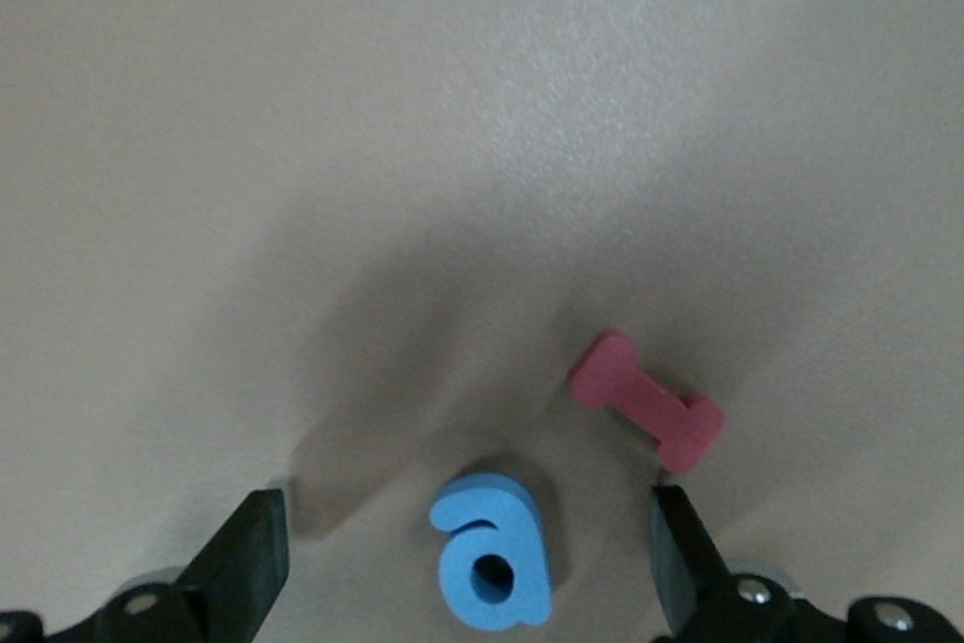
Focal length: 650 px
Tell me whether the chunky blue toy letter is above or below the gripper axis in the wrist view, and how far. 0.01 m down.
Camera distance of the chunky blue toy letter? 0.15 m.
